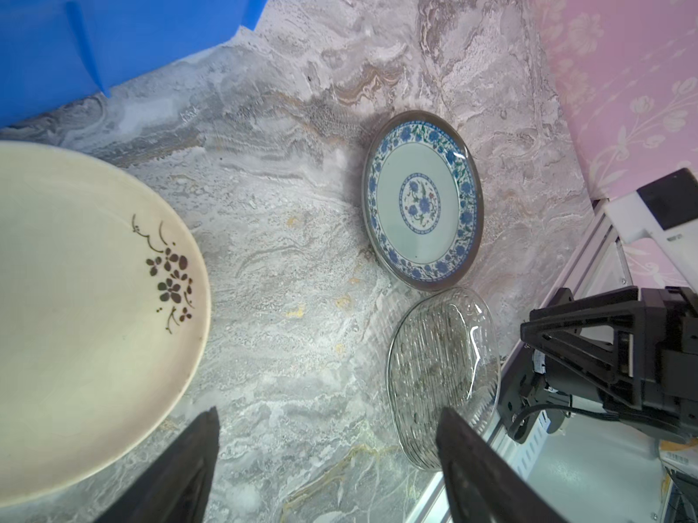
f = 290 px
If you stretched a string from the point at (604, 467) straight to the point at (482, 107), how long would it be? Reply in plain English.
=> roughly 0.562 m
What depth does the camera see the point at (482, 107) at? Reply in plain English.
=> It's roughly 0.348 m from the lens.
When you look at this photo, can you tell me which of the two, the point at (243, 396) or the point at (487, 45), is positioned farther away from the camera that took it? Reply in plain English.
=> Looks like the point at (487, 45).
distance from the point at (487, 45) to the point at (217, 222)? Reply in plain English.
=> Best guess: 0.369 m.
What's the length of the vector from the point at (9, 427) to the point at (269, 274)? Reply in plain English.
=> Just about 0.146 m.
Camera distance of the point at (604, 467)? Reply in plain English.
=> About 0.505 m.
